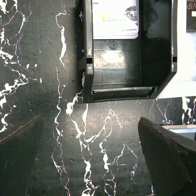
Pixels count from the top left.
fingertips to the pale card at (115, 18) = 18.1cm
